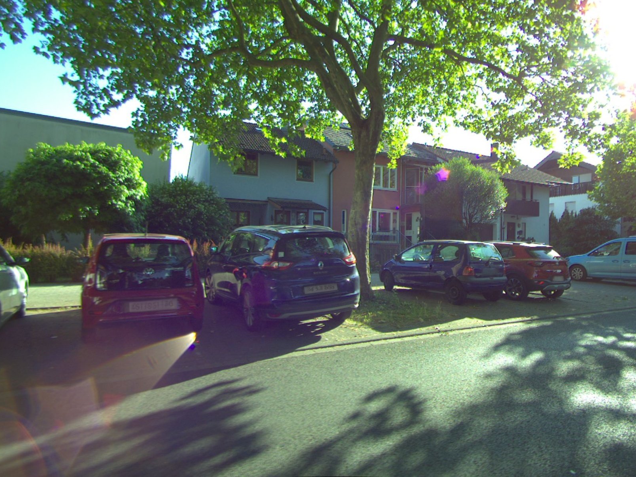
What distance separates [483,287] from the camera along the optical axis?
8817 millimetres

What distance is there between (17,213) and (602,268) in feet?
69.1

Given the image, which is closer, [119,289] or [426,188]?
[119,289]

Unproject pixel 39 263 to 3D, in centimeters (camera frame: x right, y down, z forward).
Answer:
(-776, 68, 1138)

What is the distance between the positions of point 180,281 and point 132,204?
11.2m

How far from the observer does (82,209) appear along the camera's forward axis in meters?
14.2

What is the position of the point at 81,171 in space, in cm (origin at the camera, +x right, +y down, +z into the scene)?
(-786, -214, 1352)

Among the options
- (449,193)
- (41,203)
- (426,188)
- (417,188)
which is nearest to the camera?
(41,203)

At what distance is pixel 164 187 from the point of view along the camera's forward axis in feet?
56.8

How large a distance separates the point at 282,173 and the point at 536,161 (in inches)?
1242

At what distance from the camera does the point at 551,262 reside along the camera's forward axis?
384 inches

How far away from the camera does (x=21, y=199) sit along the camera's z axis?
1330 centimetres

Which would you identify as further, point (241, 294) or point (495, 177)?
point (495, 177)

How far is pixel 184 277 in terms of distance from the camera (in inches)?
235

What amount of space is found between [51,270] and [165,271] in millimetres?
7976

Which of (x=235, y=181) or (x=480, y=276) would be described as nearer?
(x=480, y=276)

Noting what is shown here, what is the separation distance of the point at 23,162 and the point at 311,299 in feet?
42.3

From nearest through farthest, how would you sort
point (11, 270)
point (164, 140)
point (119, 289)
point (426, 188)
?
1. point (119, 289)
2. point (11, 270)
3. point (164, 140)
4. point (426, 188)

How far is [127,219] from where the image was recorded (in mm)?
14219

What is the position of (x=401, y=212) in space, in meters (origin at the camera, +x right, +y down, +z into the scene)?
(5.46, -1.66, 25.33)

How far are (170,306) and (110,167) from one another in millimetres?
10152

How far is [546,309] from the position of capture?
8265 millimetres

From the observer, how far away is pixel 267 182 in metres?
21.4
